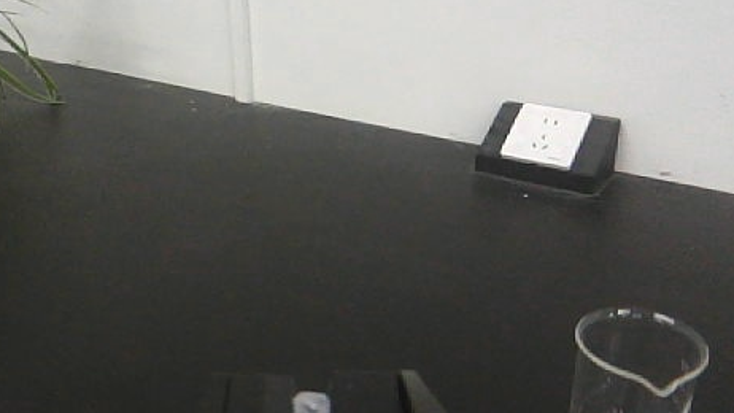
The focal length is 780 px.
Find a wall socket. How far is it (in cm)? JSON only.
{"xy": [547, 135], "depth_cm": 95.3}
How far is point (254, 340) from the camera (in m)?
0.660
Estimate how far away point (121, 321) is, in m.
0.693
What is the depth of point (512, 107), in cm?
99.7
